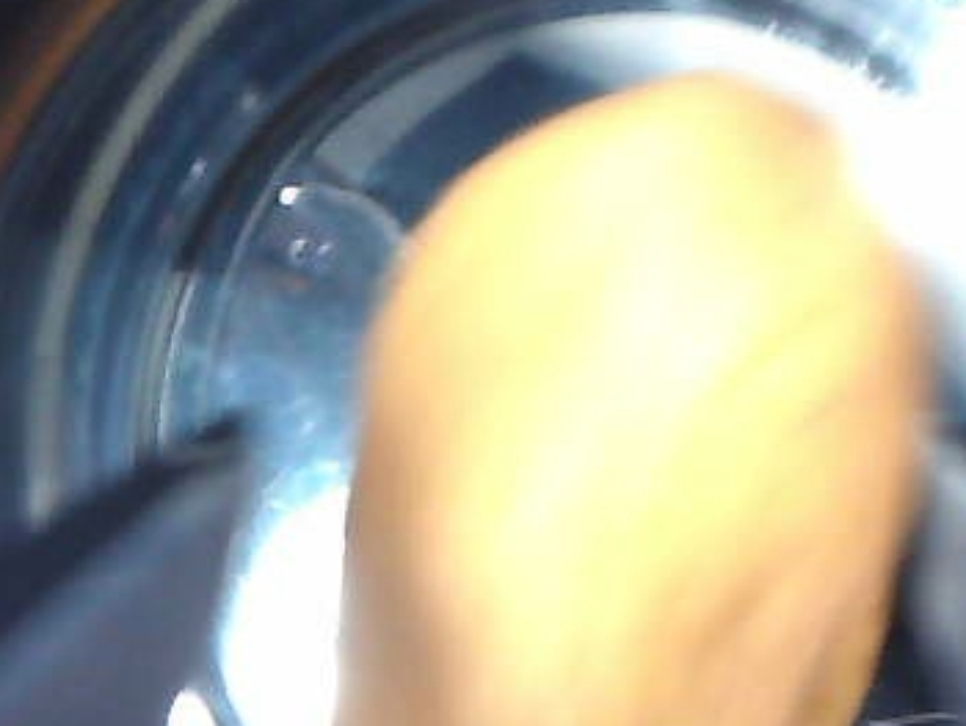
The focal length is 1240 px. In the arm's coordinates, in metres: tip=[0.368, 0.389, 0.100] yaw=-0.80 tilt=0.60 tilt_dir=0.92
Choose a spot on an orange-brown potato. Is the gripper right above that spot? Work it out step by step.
Orange-brown potato: pixel (641, 371)
Where the gripper would land: (581, 438)
Error right in the image ≈ 0.008 m
Error up in the image ≈ 0.005 m
Image right, in the arm's axes = (cos(yaw), sin(yaw)) = (cos(-0.80), sin(-0.80)) = (0.697, -0.717)
Image up, in the arm's axes = (-sin(yaw), cos(yaw)) = (0.717, 0.697)
Move = error right × image right + error up × image up = 0.008 × (0.697, -0.717) + 0.005 × (0.717, 0.697) = (0.009, -0.002) m
New position = tip + move = (0.368, 0.389) + (0.009, -0.002) = (0.377, 0.387) m
Length of the move = √(0.009² + (-0.002)²) = 0.009 m
Lined up (within 0.02 m)? 0.009 < 0.02, so yes
